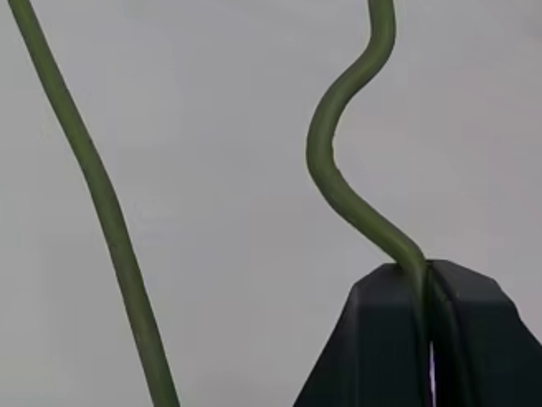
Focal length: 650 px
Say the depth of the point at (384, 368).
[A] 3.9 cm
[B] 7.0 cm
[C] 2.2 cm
[B] 7.0 cm
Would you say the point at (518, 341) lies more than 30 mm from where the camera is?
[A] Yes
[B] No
[A] Yes
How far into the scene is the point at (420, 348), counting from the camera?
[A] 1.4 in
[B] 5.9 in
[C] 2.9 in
[C] 2.9 in
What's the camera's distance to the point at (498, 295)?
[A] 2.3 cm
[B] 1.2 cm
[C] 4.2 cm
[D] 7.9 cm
[D] 7.9 cm
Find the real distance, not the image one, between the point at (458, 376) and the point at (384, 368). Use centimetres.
0.8 cm.
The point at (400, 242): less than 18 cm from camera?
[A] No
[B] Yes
[B] Yes
